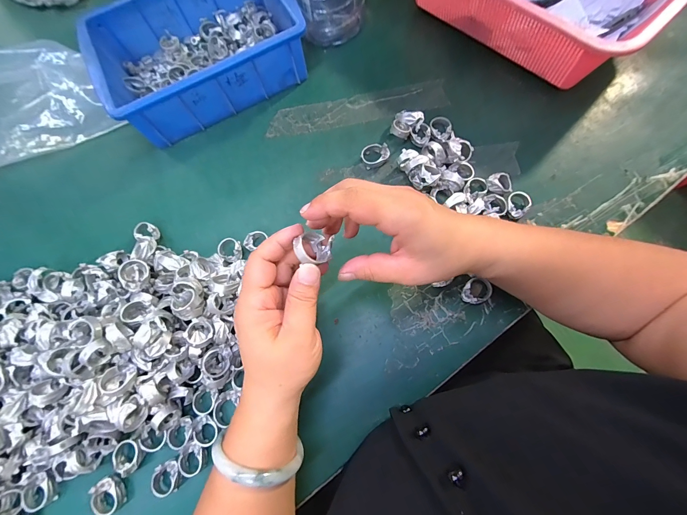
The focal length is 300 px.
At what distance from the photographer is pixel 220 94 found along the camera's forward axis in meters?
0.362

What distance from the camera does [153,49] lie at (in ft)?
1.395

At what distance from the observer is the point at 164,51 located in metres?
0.410

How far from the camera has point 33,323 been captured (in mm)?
294

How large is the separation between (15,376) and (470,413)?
0.409 meters

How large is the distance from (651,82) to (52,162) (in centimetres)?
76.2

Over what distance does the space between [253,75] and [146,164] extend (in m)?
0.180

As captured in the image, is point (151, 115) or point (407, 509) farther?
point (151, 115)

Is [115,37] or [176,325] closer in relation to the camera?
[176,325]

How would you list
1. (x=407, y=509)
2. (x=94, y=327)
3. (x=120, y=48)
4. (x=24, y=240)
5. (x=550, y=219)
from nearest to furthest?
(x=407, y=509), (x=94, y=327), (x=550, y=219), (x=24, y=240), (x=120, y=48)

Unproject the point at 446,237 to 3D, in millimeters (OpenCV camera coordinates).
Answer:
(69, -14, 201)

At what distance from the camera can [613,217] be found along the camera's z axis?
0.317m

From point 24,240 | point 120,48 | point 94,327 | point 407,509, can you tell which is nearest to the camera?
point 407,509

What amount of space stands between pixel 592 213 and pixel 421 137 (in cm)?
20.1

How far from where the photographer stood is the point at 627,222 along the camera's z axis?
313 millimetres

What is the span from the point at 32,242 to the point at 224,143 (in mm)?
258

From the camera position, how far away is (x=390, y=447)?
22.1 centimetres

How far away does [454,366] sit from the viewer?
0.289 metres

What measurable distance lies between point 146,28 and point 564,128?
548mm

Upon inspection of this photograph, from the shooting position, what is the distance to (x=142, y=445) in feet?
0.911

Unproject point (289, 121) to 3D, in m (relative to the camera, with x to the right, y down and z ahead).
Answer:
(-0.069, -0.176, 0.385)

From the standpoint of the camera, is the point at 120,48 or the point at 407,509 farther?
the point at 120,48

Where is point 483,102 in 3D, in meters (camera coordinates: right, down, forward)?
(0.172, -0.190, 0.366)
